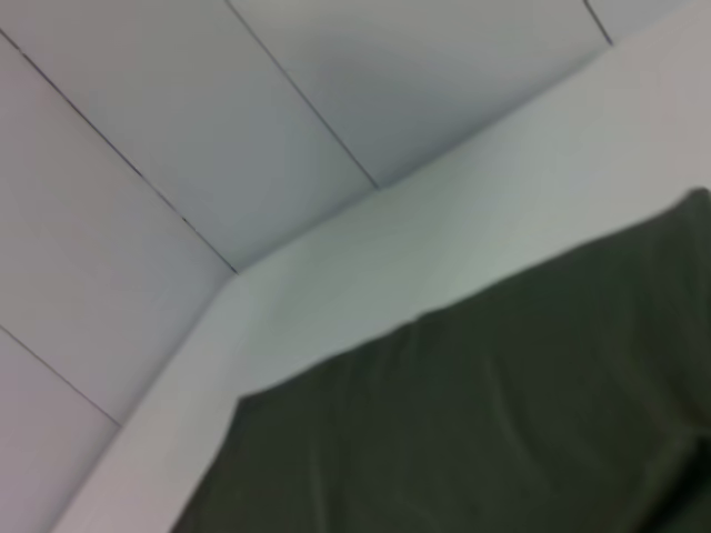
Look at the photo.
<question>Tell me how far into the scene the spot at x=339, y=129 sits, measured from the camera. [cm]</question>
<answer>103.1</answer>
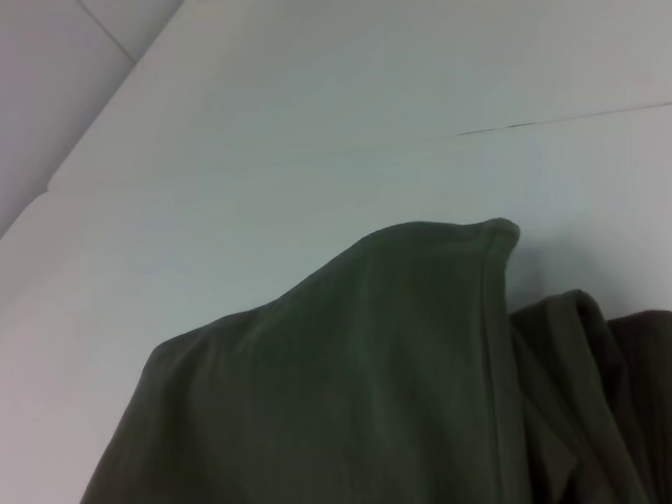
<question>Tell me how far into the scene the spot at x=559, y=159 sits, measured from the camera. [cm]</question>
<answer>32.9</answer>
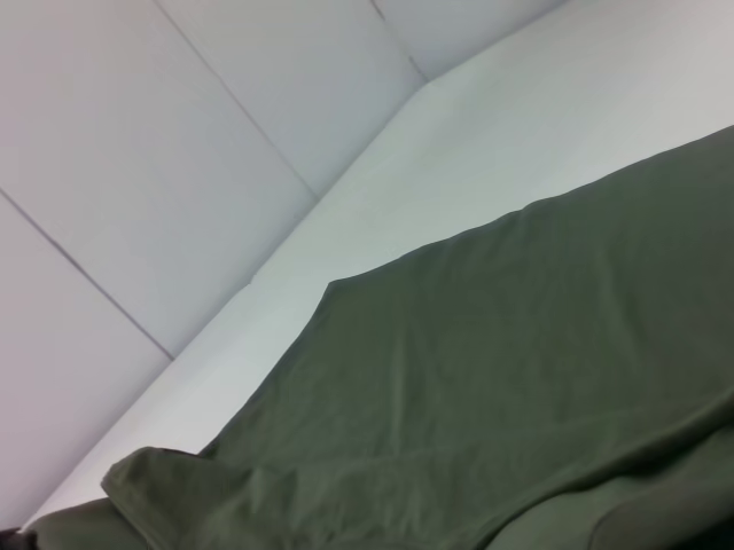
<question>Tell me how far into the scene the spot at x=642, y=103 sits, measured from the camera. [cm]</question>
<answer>61.9</answer>
